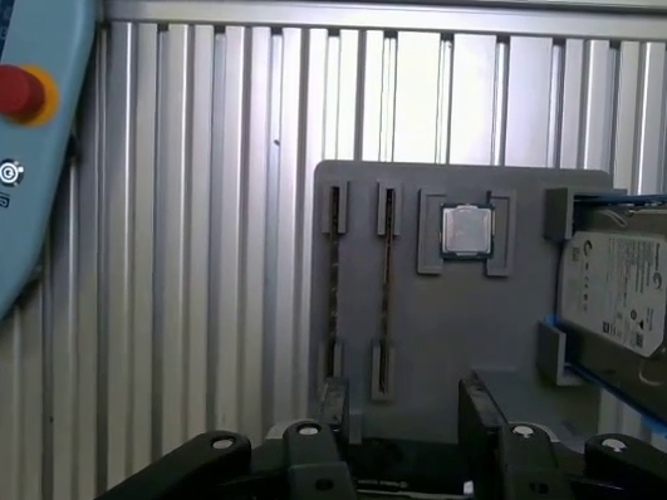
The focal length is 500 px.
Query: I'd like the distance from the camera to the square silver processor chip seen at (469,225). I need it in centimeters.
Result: Approximately 33.3 centimeters
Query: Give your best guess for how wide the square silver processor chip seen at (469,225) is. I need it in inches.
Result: Approximately 1.4 inches
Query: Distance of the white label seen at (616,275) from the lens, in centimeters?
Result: Approximately 26.8 centimeters
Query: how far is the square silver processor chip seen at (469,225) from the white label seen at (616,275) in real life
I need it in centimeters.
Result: Approximately 9.7 centimeters
